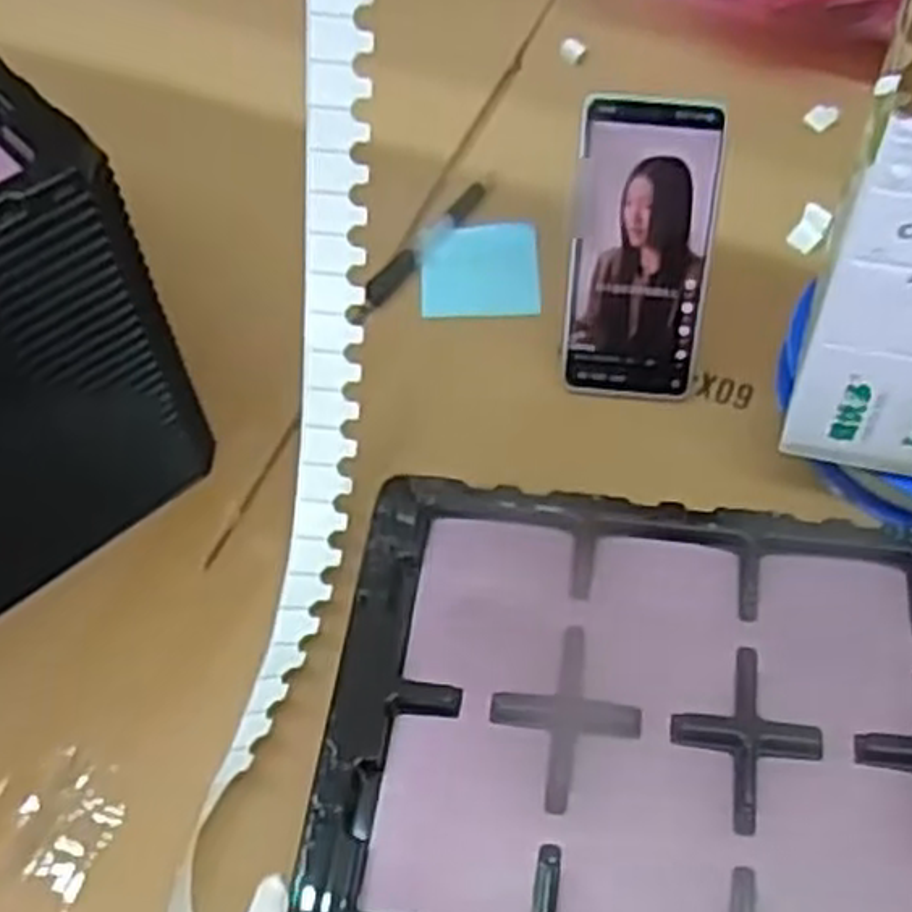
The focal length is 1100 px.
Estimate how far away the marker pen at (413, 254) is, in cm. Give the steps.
Edge pixels: (351, 317), (486, 183)
Real size across the view ≈ 12.5 cm
Size in the image = √((486 − 351)² + (317 − 183)²) = 190 px
Distance from the camera = focal length × real size / size in the image = 1100 × 12.5 / 190 = 72.4 cm
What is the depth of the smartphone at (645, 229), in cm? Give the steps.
Edge pixels: (656, 99), (626, 396)
Real size across the view ≈ 17.1 cm
Size in the image = √((656 − 626)² + (396 − 99)²) = 299 px
Distance from the camera = focal length × real size / size in the image = 1100 × 17.1 / 299 = 62.9 cm
